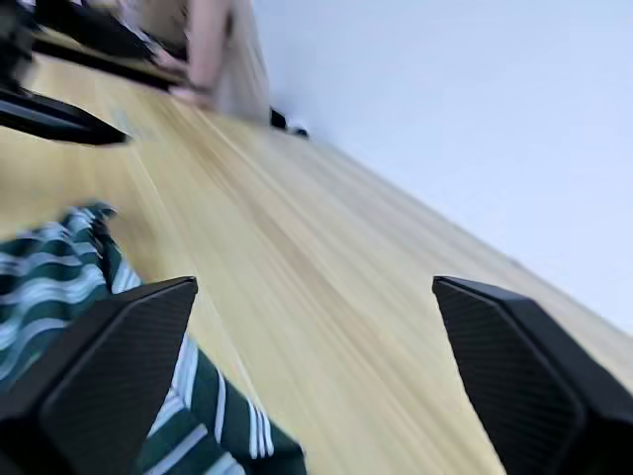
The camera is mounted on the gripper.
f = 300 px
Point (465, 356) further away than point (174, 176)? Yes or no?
no
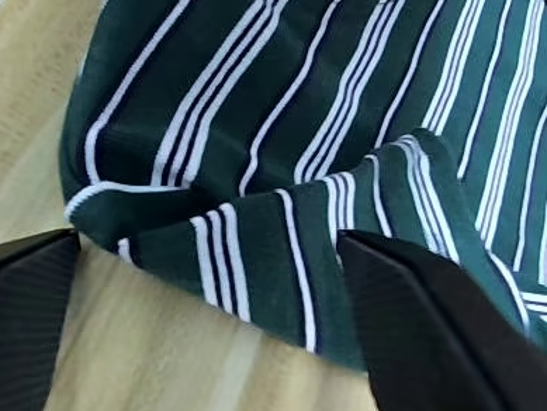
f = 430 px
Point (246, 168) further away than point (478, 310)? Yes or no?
yes
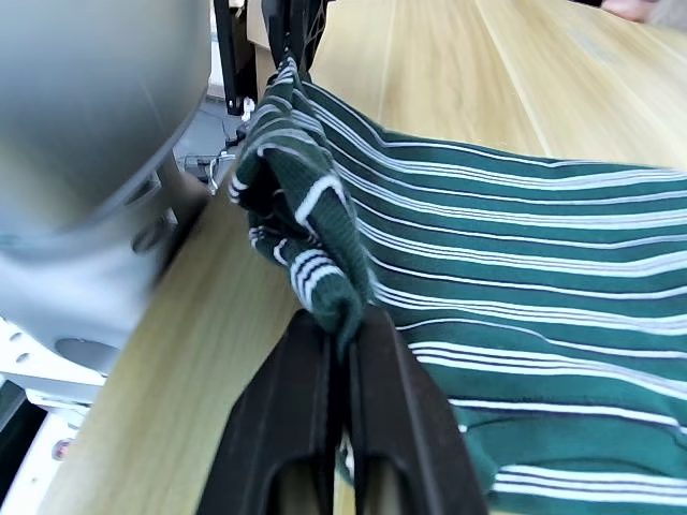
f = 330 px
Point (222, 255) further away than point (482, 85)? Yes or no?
no
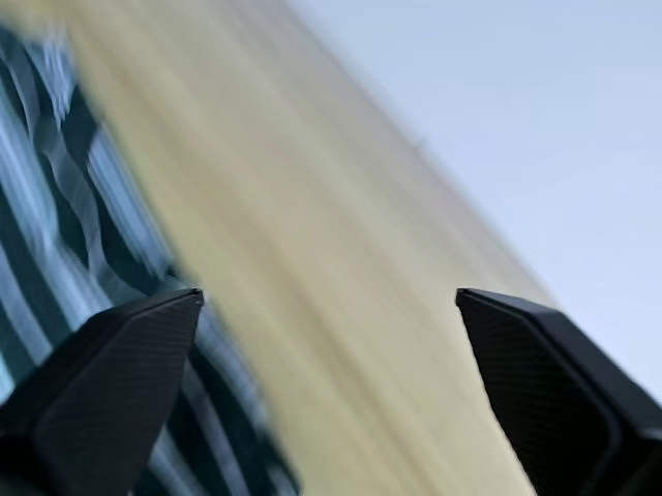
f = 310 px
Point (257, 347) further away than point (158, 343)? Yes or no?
yes
